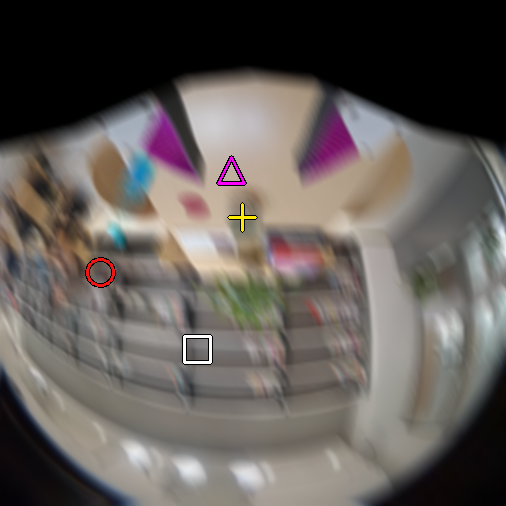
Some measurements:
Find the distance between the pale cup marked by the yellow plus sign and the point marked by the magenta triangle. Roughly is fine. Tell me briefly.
Roughly 140 mm.
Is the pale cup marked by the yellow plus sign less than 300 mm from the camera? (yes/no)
No
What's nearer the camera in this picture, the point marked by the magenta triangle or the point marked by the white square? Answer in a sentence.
The point marked by the magenta triangle sits closer.
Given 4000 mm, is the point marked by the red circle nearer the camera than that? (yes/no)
Yes
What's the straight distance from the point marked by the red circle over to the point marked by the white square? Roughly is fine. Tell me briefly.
About 1959 mm.
